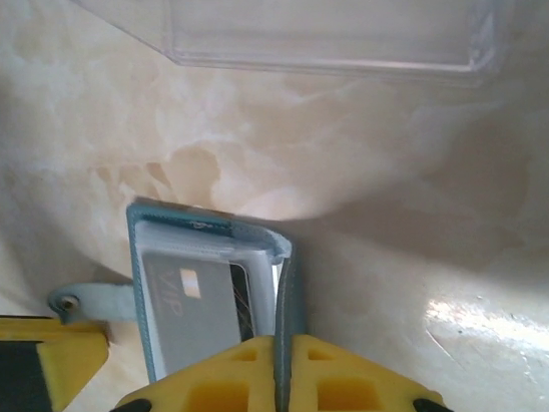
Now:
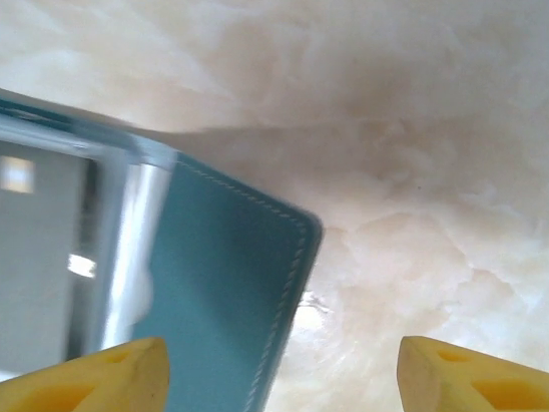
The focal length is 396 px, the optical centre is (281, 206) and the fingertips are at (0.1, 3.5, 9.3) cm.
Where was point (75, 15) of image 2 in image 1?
[289, 152]
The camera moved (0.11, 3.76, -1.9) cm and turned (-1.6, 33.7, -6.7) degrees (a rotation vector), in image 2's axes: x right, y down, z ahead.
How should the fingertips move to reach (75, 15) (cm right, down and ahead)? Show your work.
In image 1: (289, 152)
Lens distortion: small
With the camera's turn undone = (289, 152) rotated by (1.6, -33.7, 6.7) degrees = (37, 115)
Shift in y = 115 − 15 = 100 px
Pixels from centre = 115 − 206 = -91 px
Depth = (focal length × move down − pixels from centre × move ahead) ÷ shift = (396 × 3.76 − (-91) × (-1.9)) ÷ 100 = (1488.96 − 172.9) ÷ 100 = 1316.06 ÷ 100 = 13.2 cm
Right of the camera ≈ -7.0 cm
Down from the camera ≈ -6.5 cm
From the fingertips = (right, down, depth) − fingertips = (-7.0, -6.5, 13.2) − (0.1, 3.5, 9.3) = (-7.1, -10.0, 3.9) cm
Between the fingers? no
